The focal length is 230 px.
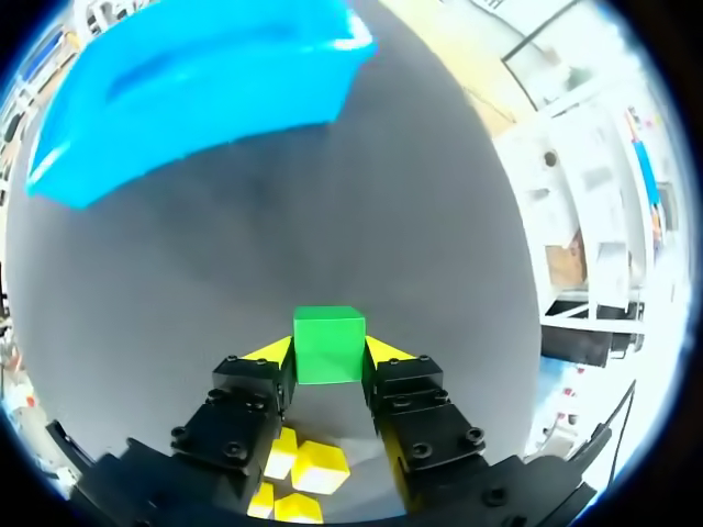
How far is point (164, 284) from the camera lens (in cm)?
11.4

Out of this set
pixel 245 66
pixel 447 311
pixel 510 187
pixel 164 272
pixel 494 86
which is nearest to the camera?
pixel 245 66

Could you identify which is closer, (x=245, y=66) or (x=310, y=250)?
(x=245, y=66)

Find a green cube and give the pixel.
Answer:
[328, 344]

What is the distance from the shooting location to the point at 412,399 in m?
0.065

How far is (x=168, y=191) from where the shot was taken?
0.117 metres

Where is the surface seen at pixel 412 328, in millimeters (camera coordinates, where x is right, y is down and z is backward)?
(48, 47, -141)

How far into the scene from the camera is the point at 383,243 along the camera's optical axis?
0.141 metres

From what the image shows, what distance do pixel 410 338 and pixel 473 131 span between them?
0.191 metres

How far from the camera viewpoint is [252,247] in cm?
12.6

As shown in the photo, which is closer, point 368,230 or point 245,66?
point 245,66

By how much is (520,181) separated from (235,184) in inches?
54.07

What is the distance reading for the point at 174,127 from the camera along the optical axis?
89mm

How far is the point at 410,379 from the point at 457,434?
2.7cm

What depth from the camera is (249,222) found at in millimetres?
127

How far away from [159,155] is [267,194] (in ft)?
0.265

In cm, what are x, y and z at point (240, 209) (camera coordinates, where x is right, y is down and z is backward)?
(-5.7, -2.8, -12.6)

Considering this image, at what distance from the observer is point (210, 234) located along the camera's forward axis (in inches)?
4.79
